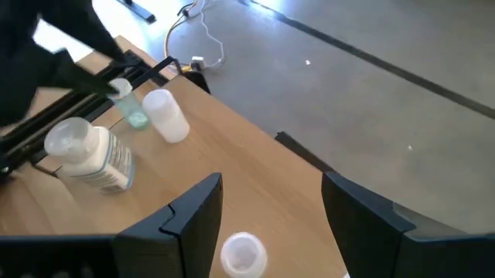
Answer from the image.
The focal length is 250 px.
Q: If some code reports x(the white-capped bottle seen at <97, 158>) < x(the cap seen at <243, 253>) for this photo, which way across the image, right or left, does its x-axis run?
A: right
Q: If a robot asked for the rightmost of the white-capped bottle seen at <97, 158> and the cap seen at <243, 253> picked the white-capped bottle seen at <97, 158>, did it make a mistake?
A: yes
